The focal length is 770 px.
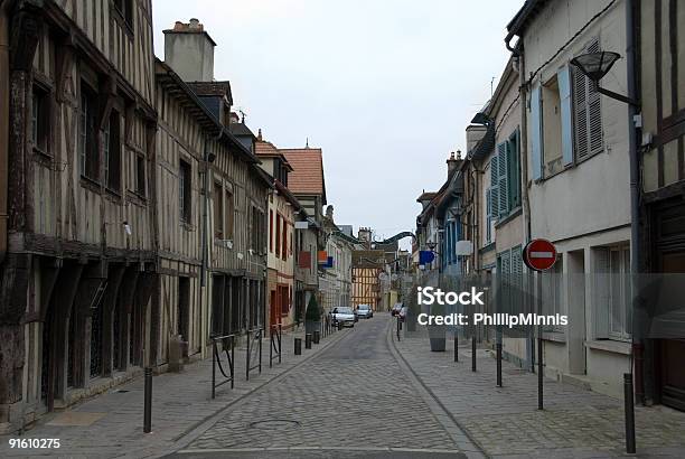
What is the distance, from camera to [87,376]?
11.6 m

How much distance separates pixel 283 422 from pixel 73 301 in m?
3.49

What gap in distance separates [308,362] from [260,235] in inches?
339

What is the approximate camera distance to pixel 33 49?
8.95 m

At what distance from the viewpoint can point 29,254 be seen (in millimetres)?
8820

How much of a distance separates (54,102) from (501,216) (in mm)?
12837

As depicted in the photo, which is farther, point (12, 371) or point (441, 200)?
point (441, 200)

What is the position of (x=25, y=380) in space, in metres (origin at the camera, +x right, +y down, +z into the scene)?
(-3.79, 1.80, 9.20)

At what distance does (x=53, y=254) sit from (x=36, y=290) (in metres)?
0.50

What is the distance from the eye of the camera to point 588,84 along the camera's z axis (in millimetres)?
12469

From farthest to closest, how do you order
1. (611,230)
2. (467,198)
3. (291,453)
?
(467,198)
(611,230)
(291,453)

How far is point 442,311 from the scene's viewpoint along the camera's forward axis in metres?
29.2

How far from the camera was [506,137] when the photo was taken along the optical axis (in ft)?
62.1

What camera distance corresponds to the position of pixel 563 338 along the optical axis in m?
13.8

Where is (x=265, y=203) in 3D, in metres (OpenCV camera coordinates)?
(-2.92, -1.00, 29.38)

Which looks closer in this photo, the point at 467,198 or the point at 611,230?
the point at 611,230

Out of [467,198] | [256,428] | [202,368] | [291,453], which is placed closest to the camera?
[291,453]

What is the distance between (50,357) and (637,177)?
8259 mm

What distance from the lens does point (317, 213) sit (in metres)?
45.9

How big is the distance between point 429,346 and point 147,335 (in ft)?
43.9

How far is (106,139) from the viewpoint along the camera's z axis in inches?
501

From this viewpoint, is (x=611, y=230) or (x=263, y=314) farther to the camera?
(x=263, y=314)

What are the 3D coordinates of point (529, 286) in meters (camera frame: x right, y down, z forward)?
(3.91, 1.18, 16.08)
